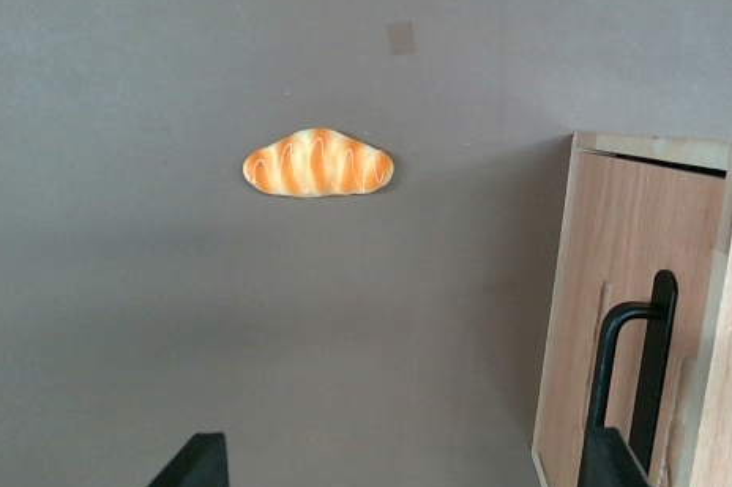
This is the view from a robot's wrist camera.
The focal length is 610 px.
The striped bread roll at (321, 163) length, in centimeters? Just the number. 13.5
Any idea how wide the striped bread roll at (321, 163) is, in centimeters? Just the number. 6.2
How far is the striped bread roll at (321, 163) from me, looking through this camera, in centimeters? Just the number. 55.4
